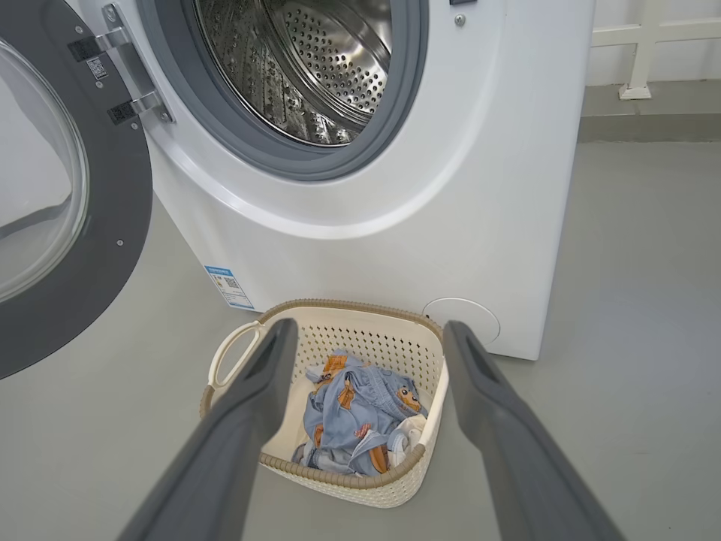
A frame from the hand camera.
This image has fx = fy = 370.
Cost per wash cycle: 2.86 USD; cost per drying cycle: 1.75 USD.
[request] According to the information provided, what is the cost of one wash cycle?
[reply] 2.86 USD
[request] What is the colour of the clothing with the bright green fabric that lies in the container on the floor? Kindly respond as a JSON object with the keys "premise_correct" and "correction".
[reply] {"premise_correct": false, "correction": "The clothing in the container is mainly blue with orange-brown details, not bright green."}
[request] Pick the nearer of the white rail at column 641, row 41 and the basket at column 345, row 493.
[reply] the basket
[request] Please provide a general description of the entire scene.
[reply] A white front-loading washing machine stands on a grey floor with its round door open. In front of it is a cream basket with a brown rim, which holds blue clothing with orange-brown patterned details. Two dark grey gripper fingers extend into view from the bottom of the photo.
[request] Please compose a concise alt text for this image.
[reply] A gripper is positioned over a laundry basket in front of an open washing machine.
